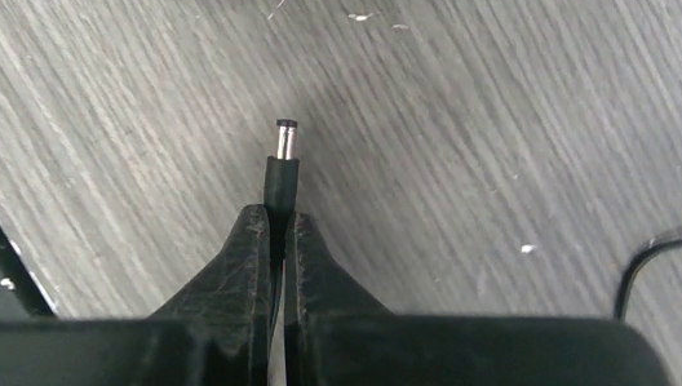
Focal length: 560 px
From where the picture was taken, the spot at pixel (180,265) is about 0.156 m away.
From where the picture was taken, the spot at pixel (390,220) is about 0.156 m away.
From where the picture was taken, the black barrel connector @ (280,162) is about 0.137 m away.
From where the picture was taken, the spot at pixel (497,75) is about 0.149 m away.
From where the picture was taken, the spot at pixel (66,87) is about 0.144 m away.
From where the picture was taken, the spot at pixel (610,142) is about 0.154 m away.
